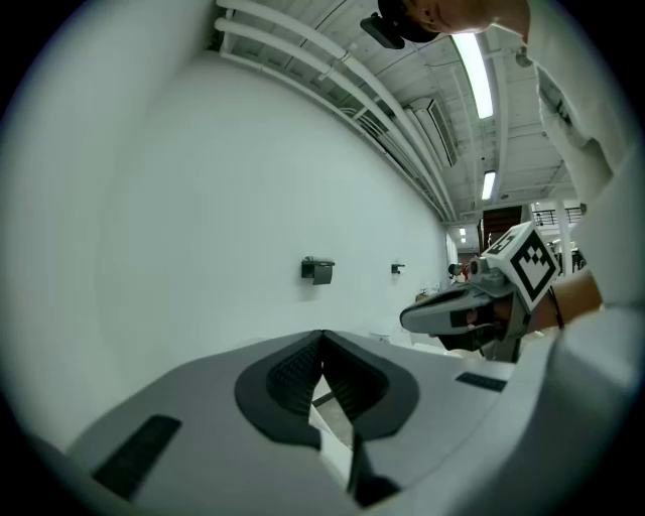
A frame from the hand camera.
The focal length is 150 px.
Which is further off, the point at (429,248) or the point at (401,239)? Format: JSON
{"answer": "point at (429,248)"}

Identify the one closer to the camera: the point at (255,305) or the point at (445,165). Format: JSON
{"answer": "point at (255,305)"}

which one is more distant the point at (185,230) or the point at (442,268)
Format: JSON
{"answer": "point at (442,268)"}

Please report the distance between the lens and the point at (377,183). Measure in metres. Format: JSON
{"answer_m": 1.5}

